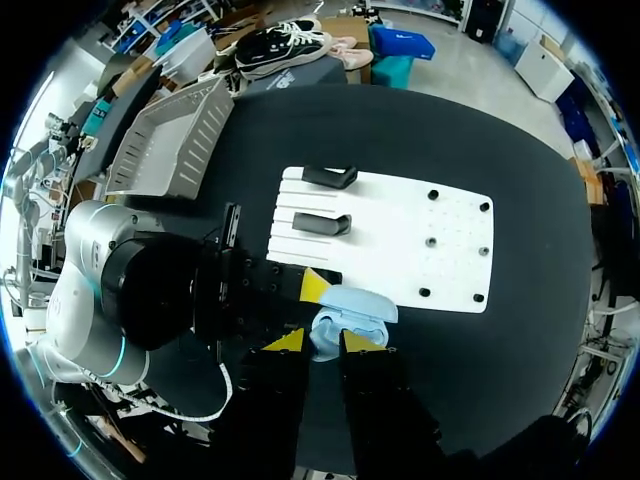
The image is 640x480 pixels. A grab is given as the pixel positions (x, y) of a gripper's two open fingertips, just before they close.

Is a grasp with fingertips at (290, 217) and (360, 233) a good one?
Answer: Yes

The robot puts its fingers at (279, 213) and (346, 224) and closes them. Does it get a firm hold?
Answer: No

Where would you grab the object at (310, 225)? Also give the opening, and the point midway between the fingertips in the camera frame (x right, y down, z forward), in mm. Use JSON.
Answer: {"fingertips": [[321, 245], [325, 210]], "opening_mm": 42, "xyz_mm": [-1, -28, 251]}

